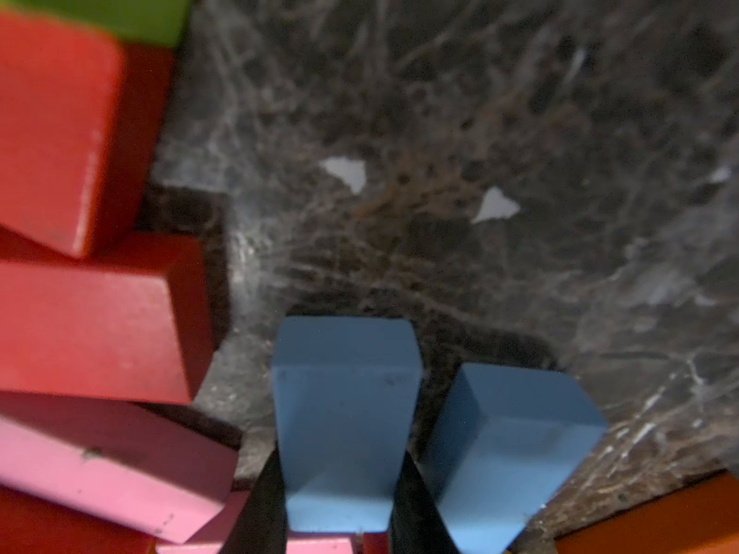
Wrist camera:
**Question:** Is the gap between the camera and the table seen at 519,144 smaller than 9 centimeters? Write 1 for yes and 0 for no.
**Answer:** 1

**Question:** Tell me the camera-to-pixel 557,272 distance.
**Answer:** 7 centimeters

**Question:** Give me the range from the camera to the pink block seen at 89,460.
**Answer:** 6 centimeters

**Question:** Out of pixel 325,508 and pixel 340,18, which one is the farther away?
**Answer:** pixel 325,508

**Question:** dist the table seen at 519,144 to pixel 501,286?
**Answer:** 3 centimeters

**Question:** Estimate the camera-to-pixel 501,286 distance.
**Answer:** 7 centimeters

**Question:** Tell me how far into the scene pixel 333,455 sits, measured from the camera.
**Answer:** 7 centimeters

